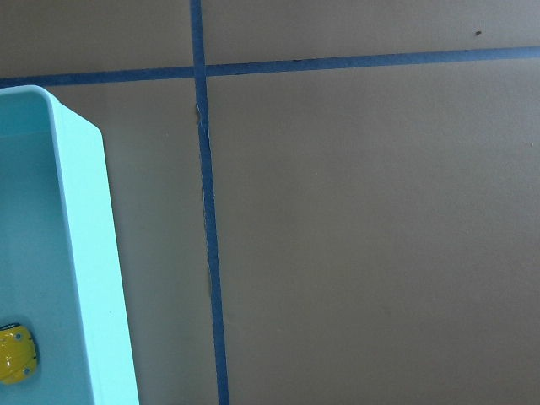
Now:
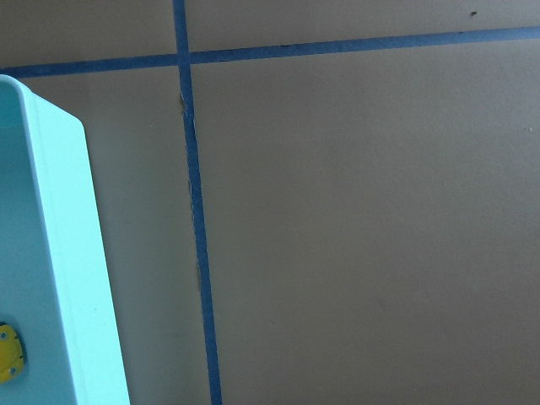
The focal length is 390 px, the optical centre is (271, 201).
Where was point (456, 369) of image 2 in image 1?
[458, 377]
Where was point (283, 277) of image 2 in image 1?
[291, 283]
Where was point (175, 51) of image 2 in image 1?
[192, 64]
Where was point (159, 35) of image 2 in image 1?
[176, 48]
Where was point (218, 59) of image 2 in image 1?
[232, 72]
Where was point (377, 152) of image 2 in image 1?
[384, 164]
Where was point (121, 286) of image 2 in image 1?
[134, 290]
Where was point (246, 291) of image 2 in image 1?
[255, 297]
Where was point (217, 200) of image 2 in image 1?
[229, 207]
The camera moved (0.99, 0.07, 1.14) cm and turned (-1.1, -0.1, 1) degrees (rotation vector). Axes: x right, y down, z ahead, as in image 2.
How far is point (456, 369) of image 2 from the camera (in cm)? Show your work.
In image 1: (458, 377)
Lens distortion: small
With the camera's turn undone = (458, 377) rotated by (1.1, 0.1, -1) degrees = (460, 365)
Shift in x = 460 − 456 = 4 px, too small to triangulate
Estimated depth ≈ 36.7 cm
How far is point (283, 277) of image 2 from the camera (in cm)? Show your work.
In image 1: (291, 283)
Lens distortion: small
With the camera's turn undone = (291, 283) rotated by (1.1, 0.1, -1) degrees = (293, 275)
Shift in x = 293 − 283 = 10 px
Pixels from centre = 293 − 271 = 22 px
Depth = (focal length × move right − pixels from centre × move ahead) / shift = (390 × 0.99 − 22 × 1.14) / 10 = (386.1 − 25.08) / 10 = 361.02 / 10 = 36.1 cm
